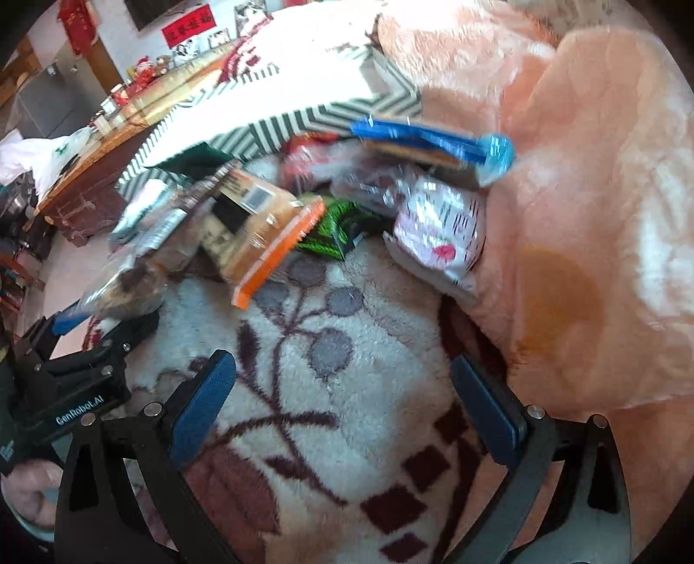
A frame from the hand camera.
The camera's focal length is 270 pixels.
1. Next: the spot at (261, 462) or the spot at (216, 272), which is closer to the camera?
The spot at (261, 462).
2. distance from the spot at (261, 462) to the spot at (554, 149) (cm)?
24.3 centimeters.
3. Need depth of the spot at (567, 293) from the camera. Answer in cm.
8.1 centimeters.
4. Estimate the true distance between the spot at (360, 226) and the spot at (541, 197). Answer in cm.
10.6 centimeters.
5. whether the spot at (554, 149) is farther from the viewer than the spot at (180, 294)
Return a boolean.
False
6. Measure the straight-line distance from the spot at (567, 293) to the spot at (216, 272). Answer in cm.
19.9 centimeters.
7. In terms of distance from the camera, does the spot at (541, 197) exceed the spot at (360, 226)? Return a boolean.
False
